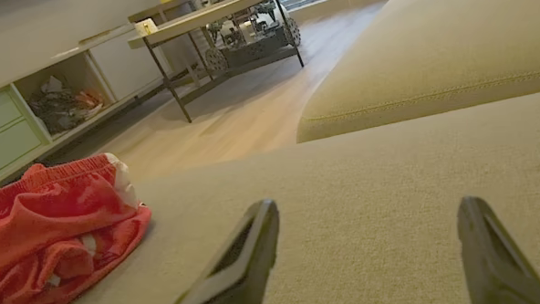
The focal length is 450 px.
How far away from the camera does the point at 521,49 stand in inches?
24.31

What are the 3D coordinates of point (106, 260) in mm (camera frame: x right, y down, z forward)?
(-154, 105, 464)

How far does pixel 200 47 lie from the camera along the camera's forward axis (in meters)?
3.298

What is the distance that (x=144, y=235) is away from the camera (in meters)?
0.499

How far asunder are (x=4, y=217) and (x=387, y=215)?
32.6 centimetres

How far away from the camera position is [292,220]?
387 millimetres

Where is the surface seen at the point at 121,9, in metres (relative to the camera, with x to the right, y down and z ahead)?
(-1.010, -0.990, 3.446)

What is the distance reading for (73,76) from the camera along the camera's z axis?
2.882 meters

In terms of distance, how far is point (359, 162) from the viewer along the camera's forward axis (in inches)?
17.02

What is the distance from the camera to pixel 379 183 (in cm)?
37.8

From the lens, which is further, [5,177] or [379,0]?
[379,0]

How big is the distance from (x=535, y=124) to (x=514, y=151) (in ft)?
0.153

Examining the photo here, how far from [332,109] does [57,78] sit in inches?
100.65

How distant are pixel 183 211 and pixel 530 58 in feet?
1.676

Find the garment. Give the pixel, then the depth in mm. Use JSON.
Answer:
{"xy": [27, 246], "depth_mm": 414}

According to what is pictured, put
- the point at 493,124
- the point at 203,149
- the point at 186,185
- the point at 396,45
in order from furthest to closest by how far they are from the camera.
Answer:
1. the point at 203,149
2. the point at 396,45
3. the point at 186,185
4. the point at 493,124

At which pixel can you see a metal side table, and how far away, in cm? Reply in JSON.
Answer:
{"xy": [212, 15], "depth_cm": 224.1}

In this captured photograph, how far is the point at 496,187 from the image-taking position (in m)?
0.302
